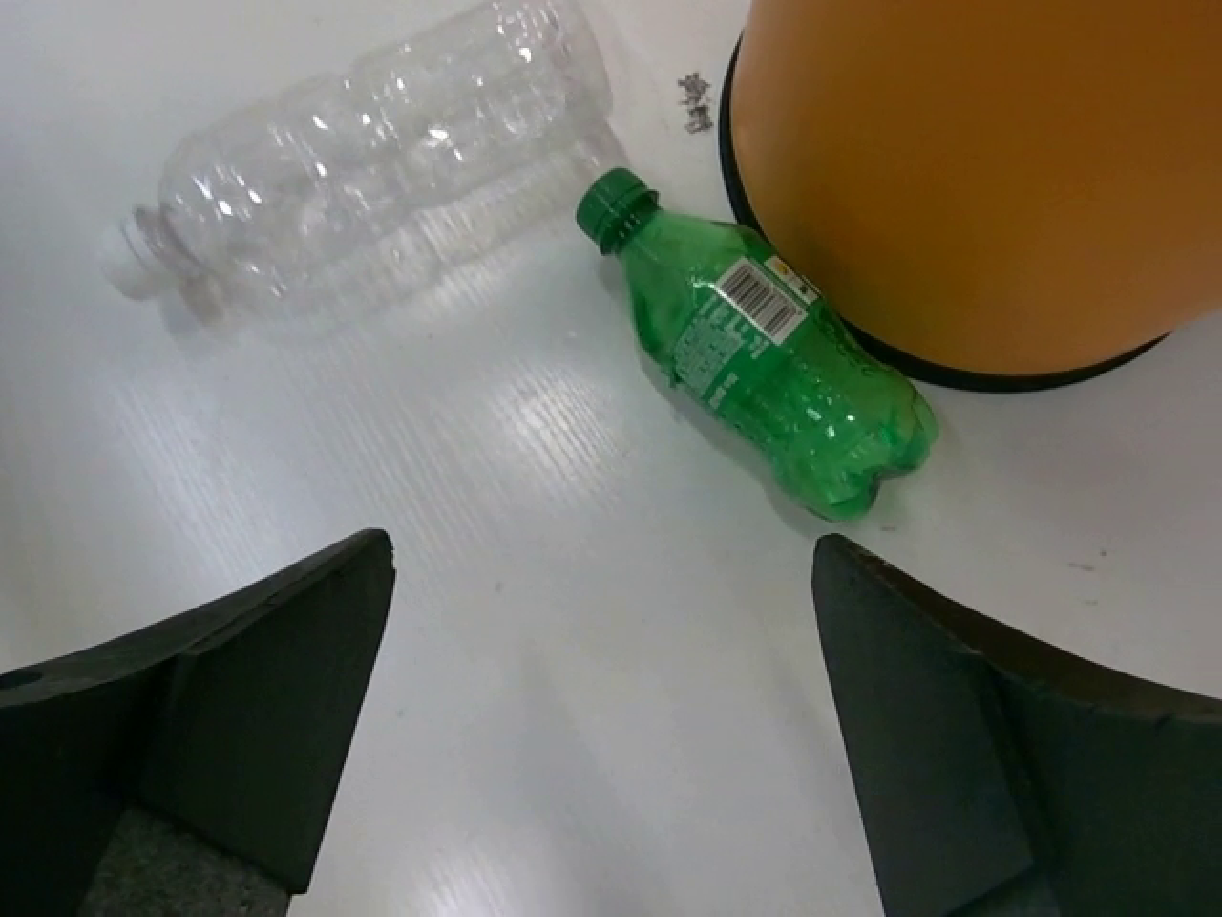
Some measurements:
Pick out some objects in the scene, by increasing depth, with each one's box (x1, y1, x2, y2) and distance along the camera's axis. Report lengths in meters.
orange cylindrical container: [724, 0, 1222, 388]; 0.201 m
green plastic bottle: [577, 168, 938, 522]; 0.261 m
clear plastic bottle: [101, 0, 611, 298]; 0.331 m

